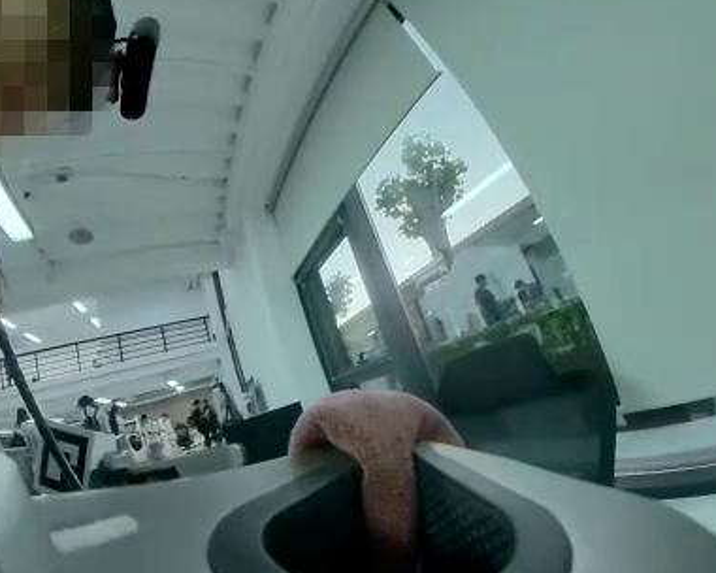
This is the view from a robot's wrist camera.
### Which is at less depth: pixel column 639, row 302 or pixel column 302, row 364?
Pixel column 639, row 302.

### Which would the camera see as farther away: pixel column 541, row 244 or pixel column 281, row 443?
Pixel column 281, row 443.

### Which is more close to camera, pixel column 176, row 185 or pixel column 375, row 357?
Pixel column 375, row 357.

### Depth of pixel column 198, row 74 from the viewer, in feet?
4.7 ft.

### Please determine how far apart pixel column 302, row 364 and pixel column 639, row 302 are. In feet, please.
6.4 ft.

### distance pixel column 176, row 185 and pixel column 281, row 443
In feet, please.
7.1 ft.

